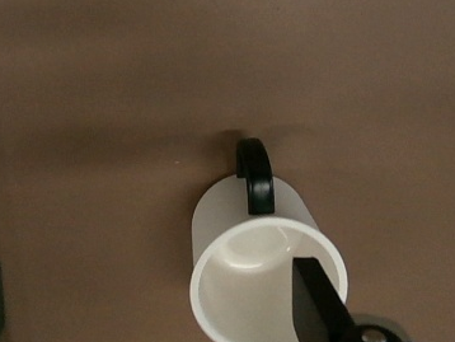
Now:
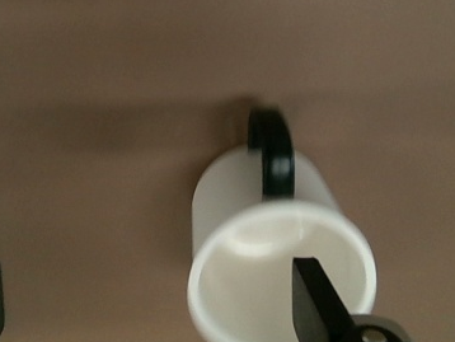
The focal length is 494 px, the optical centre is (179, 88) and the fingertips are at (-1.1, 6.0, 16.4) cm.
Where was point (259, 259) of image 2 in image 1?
[250, 268]
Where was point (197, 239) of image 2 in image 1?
[196, 253]
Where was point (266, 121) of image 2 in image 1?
[248, 147]
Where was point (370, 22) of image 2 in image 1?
[335, 63]
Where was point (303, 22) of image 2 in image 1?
[278, 64]
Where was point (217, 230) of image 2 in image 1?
[212, 243]
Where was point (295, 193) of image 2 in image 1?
[276, 210]
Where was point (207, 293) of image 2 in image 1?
[206, 298]
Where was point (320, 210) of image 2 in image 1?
[300, 225]
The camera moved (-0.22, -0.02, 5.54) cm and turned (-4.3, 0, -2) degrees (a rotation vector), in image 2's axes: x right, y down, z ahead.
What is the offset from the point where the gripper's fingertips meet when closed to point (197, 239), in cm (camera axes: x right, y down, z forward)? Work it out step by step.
Match in image 1: (196, 253)
Lens distortion: small
Without the rotation = (196, 253) rotated by (4.3, 0, 2) degrees = (191, 213)
Shift in y = 213 - 239 = -26 px
Pixels from centre = 213 - 88 = 125 px
Depth = (focal length × move down - pixels from centre × move ahead) / shift = (494 × (-0.02) - 125 × 5.54) / (-26) = (-9.88 - 692.5) / (-26) = -702.38 / (-26) = 27.0 cm
Right of the camera = (x - centre x) × depth / focal length = (197 - 179) × 27.0 / 494 = 1.0 cm
Down from the camera = (y - centre y) × depth / focal length = (239 - 88) × 27.0 / 494 = 8.3 cm
From the fingertips = (right, down, depth) - fingertips = (1.0, 8.3, 27.0) - (-1.1, 6.0, 16.4) = (2.1, 2.3, 10.6) cm
Between the fingers? no
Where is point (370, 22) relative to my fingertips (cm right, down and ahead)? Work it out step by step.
Match in image 1: (335, 63)
Lens distortion: small
Without the rotation = (335, 63) rotated by (4.3, 0, 2) degrees = (337, 31)
Shift in x = 337 - 370 = -33 px
Pixels from centre = 337 - 179 = 158 px
Depth = (focal length × move right - pixels from centre × move ahead) / shift = (494 × (-0.22) - 158 × 5.54) / (-33) = (-108.68 - 875.32) / (-33) = -984 / (-33) = 29.8 cm
Right of the camera = (x - centre x) × depth / focal length = (370 - 179) × 29.8 / 494 = 11.5 cm
Down from the camera = (y - centre y) × depth / focal length = (22 - 88) × 29.8 / 494 = -4.0 cm
From the fingertips = (right, down, depth) - fingertips = (11.5, -4.0, 29.8) - (-1.1, 6.0, 16.4) = (12.6, -10.0, 13.4) cm
Between the fingers? no
